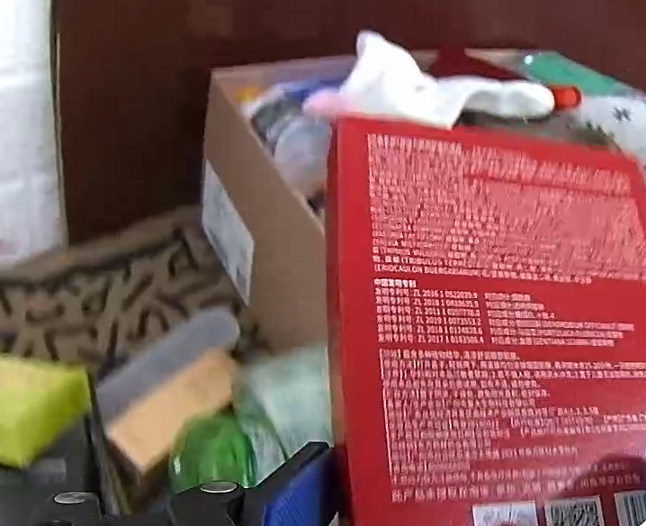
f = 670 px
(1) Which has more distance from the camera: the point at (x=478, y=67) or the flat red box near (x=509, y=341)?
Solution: The more distant is the point at (x=478, y=67).
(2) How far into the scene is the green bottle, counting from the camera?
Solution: I'd estimate 0.252 meters.
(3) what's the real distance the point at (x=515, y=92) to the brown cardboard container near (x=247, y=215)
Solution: Best guess: 0.161 meters.
